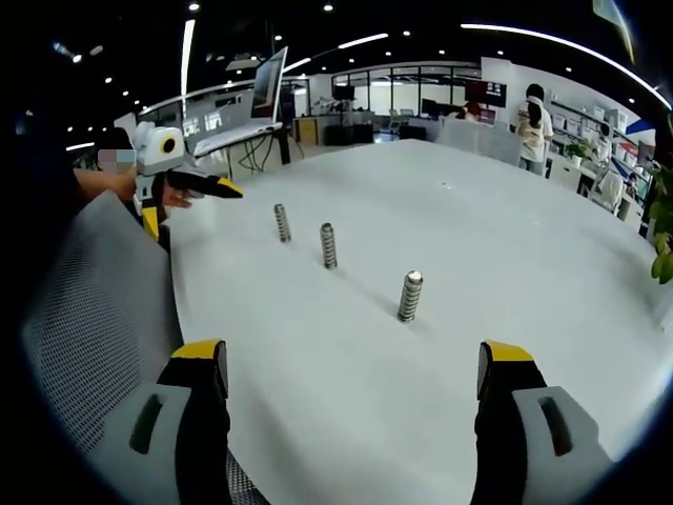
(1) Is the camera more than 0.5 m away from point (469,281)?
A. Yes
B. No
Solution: B
